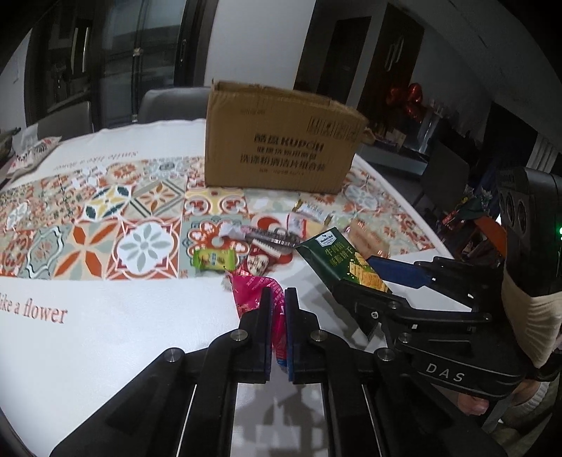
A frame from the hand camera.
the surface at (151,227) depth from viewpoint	24 centimeters
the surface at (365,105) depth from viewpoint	205 centimeters
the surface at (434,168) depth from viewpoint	117 centimeters
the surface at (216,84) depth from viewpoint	28 centimeters
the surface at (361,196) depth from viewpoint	40 centimeters
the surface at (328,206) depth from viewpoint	35 centimeters
